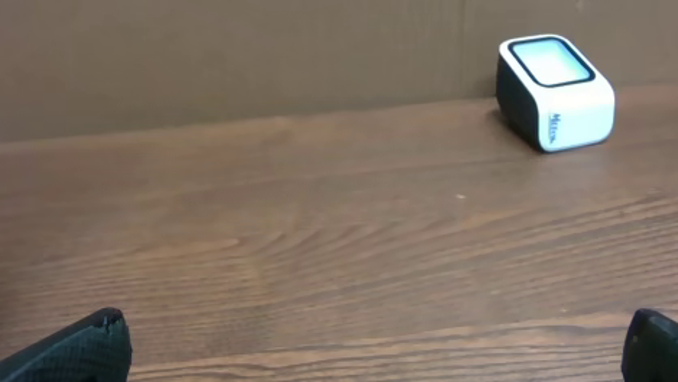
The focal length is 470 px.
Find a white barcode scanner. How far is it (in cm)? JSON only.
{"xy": [555, 94], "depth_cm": 46.8}
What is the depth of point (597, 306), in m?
0.311
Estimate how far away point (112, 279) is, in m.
0.365
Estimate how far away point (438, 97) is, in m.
0.642
